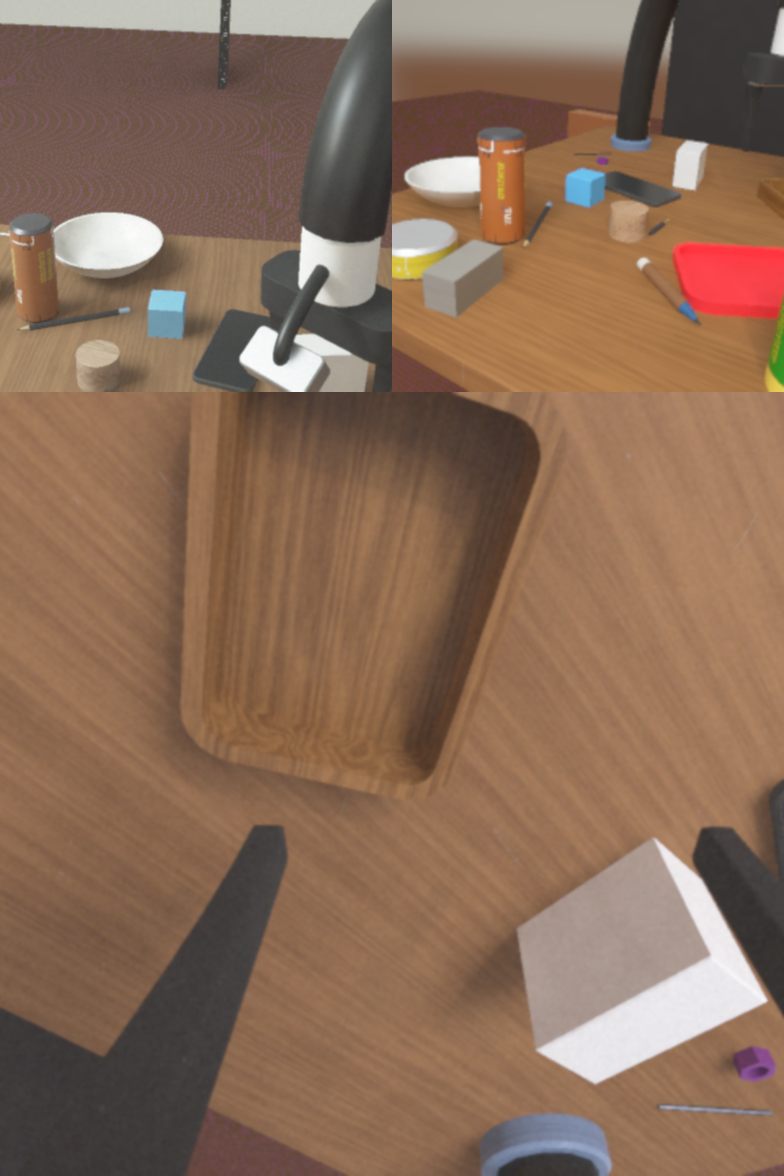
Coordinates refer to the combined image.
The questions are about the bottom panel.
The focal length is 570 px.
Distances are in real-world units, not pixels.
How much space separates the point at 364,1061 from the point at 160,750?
0.755ft

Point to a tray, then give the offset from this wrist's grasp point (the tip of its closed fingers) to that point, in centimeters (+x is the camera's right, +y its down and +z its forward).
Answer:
(356,574), offset (-3.4, -7.9, 4.8)

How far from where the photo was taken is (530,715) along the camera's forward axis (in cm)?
20.8

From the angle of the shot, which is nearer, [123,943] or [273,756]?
[273,756]

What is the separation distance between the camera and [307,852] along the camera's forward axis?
0.829ft

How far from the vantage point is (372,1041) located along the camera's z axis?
13.22 inches

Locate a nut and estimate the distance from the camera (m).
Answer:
(754,1064), 0.317 m

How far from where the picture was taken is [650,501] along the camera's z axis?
6.48 inches

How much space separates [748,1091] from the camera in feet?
1.159

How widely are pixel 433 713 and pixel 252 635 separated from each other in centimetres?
6.7

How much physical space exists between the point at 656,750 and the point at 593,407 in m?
0.118

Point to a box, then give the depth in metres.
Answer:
(631,966), 0.209 metres

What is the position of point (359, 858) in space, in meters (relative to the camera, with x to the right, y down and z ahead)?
(-0.014, 0.033, 0.253)

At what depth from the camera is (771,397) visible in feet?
0.486

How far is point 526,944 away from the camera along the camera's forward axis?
0.261 m

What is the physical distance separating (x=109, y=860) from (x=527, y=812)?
0.185m

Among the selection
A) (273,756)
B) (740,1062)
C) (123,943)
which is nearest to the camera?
(273,756)

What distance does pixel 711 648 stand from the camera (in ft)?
0.619

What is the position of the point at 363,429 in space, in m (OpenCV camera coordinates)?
(-0.008, -0.097, 0.158)
